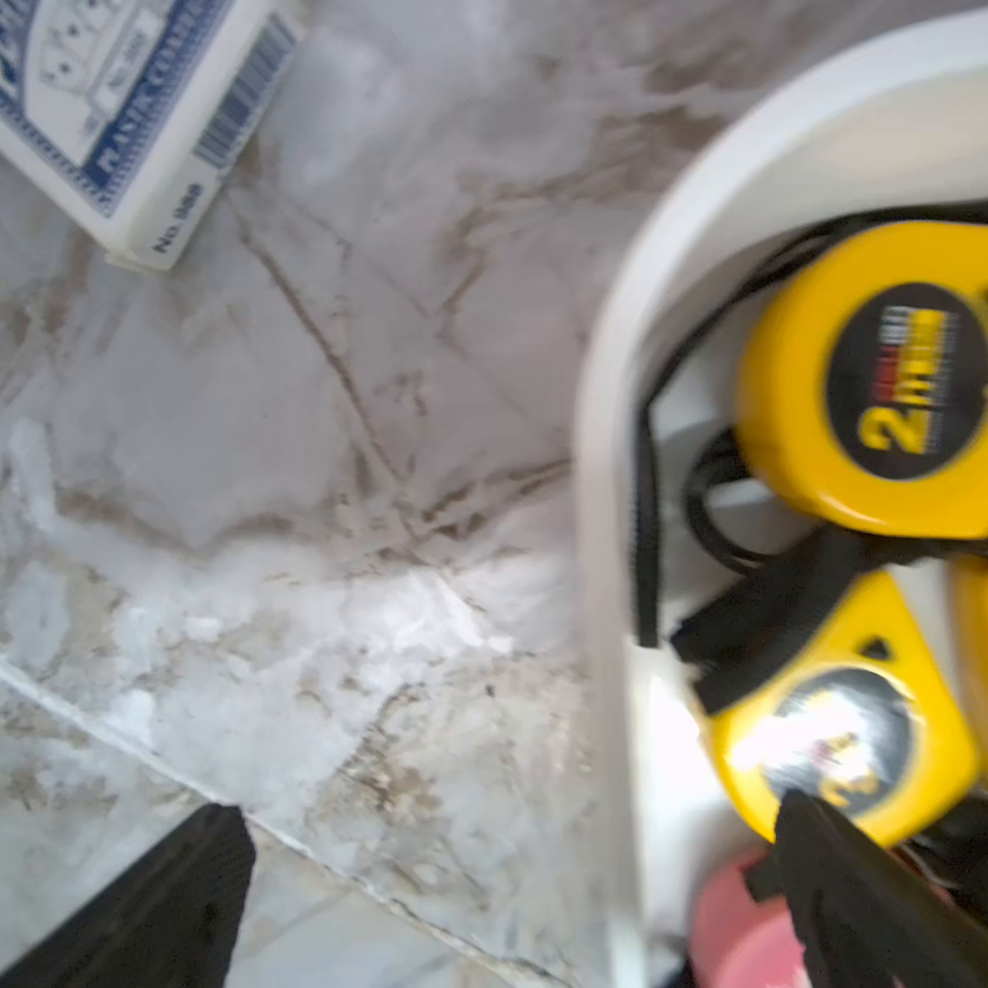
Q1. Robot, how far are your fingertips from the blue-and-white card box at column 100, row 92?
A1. The fingertips are 16.1 cm from the blue-and-white card box at column 100, row 92.

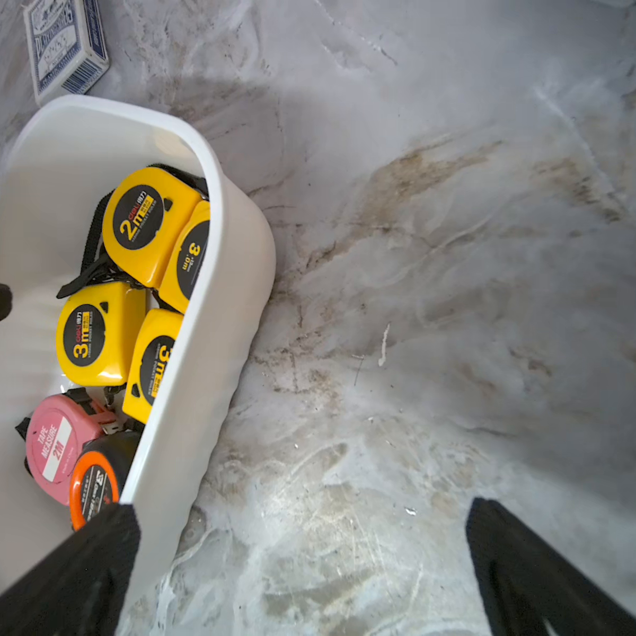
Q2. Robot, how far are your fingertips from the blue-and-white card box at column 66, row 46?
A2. The fingertips are 34.6 cm from the blue-and-white card box at column 66, row 46.

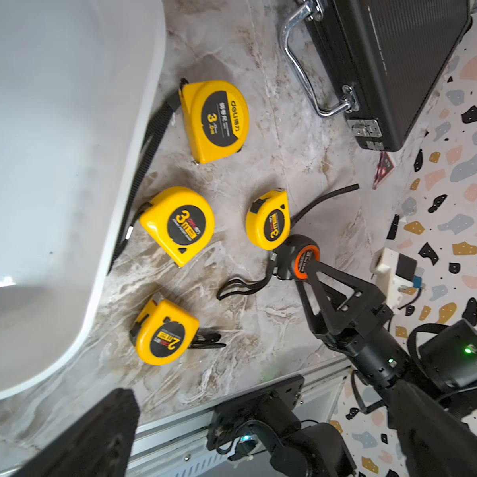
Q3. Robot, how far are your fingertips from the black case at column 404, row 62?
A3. The fingertips are 34.6 cm from the black case at column 404, row 62.

